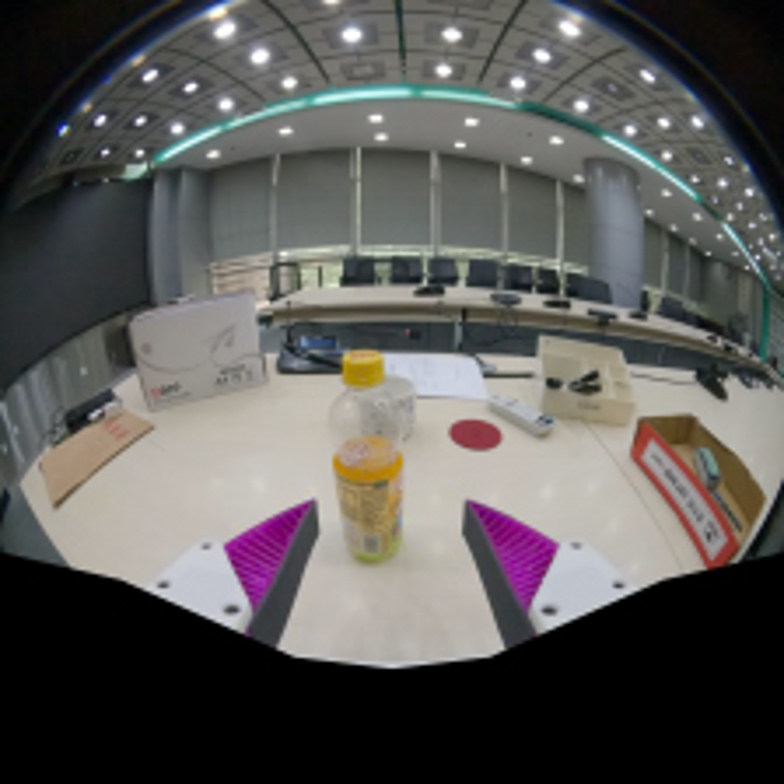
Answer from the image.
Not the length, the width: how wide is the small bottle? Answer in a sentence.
A grasp on the small bottle requires a jaw opening of about 5.2cm.
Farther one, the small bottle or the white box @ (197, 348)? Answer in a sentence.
Out of the small bottle and the white box @ (197, 348), the one further from the camera is the white box.
